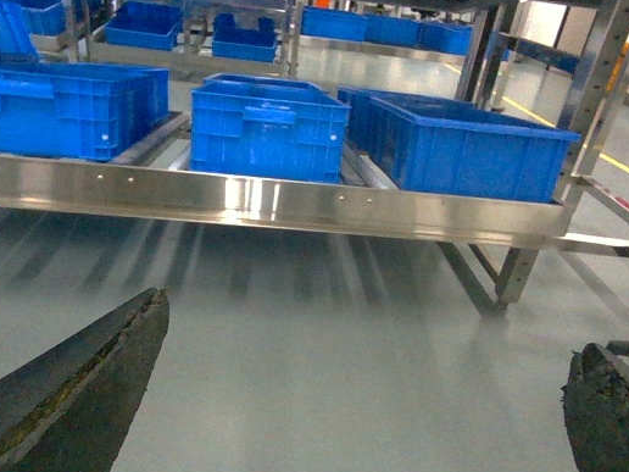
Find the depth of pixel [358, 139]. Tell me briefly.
Pixel [358, 139] has a depth from the camera of 126.4 centimeters.

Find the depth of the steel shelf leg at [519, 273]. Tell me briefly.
The steel shelf leg at [519, 273] has a depth from the camera of 124.1 centimeters.

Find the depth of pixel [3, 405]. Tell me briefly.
Pixel [3, 405] has a depth from the camera of 6.5 centimeters.

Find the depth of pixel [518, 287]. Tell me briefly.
Pixel [518, 287] has a depth from the camera of 130.5 centimeters.

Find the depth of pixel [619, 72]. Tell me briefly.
Pixel [619, 72] has a depth from the camera of 122.1 centimeters.

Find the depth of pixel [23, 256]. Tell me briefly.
Pixel [23, 256] has a depth from the camera of 135.3 centimeters.

